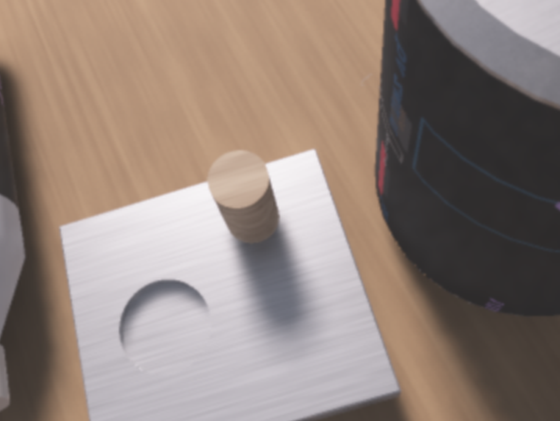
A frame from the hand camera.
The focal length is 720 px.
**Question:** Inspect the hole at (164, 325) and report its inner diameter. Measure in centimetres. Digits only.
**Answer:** 2.4

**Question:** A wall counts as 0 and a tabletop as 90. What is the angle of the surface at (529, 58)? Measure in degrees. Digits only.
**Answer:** 45

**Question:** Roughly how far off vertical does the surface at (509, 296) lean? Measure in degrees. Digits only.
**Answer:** 0

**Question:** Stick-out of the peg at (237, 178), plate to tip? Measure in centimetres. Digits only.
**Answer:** 2.7

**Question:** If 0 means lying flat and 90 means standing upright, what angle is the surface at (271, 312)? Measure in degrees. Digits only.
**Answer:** 0

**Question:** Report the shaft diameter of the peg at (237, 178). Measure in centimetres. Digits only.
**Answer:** 1.5

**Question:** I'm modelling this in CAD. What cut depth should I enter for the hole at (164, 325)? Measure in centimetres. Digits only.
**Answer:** 0.4

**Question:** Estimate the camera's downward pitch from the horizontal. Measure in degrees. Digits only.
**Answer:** 69

